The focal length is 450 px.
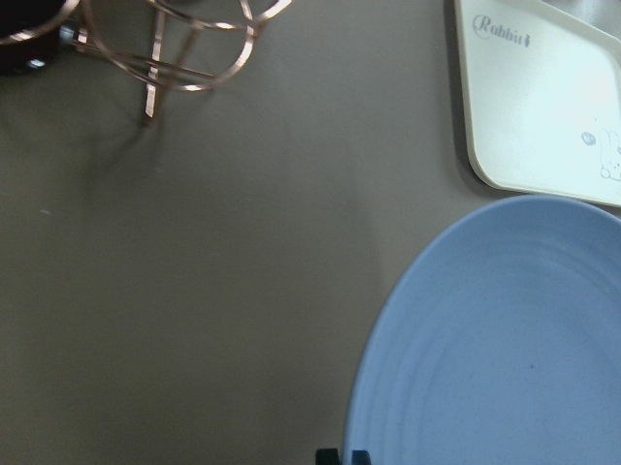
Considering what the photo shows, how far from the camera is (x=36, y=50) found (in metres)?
0.23

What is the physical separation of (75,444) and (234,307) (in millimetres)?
110

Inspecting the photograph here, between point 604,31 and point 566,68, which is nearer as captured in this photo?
point 566,68

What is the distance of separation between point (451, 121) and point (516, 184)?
92 millimetres

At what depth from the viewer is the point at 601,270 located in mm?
229

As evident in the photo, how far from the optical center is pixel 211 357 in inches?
10.73

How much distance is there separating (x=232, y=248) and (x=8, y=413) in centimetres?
14.4

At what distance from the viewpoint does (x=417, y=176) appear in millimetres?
378

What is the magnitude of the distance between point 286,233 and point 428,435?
16.2 cm

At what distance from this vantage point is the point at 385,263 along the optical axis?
34.7 centimetres

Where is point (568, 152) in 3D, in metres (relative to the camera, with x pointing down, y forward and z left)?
(-0.090, 0.487, -0.278)

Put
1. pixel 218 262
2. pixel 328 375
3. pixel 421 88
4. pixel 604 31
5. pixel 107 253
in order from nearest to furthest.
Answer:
1. pixel 107 253
2. pixel 218 262
3. pixel 328 375
4. pixel 421 88
5. pixel 604 31

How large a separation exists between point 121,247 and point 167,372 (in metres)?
0.08

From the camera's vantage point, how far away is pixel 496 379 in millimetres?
208

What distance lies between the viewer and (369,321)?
1.086ft

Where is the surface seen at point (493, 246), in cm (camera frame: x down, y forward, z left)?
(0.5, 21.1, -8.5)

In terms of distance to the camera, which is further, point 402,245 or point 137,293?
point 402,245

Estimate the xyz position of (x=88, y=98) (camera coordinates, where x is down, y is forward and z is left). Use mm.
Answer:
(-80, 264, 130)

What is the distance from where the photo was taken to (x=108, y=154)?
26.4cm

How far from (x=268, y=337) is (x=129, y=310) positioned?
8.7cm

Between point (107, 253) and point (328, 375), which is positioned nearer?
point (107, 253)

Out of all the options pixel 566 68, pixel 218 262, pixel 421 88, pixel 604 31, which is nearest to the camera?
pixel 218 262

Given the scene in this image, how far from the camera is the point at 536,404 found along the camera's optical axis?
0.694ft
